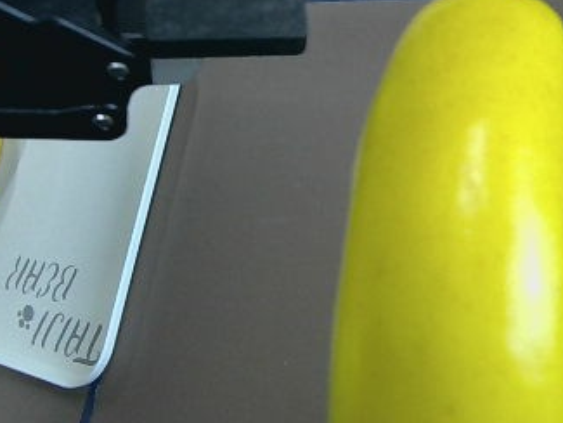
Prompt: From this vantage point, how far off is the point at (x=456, y=378)? Reply in plain English.
Response: It's 11.7 cm away.

Prompt: Estimate the extra distance from the camera to the point at (x=104, y=182) compared with the point at (x=530, y=214). Reply in plain English.
Response: My estimate is 52.4 cm.

Prompt: The point at (x=116, y=399) is how far from the camera? Reply in plain English.
Response: 59.2 cm from the camera.

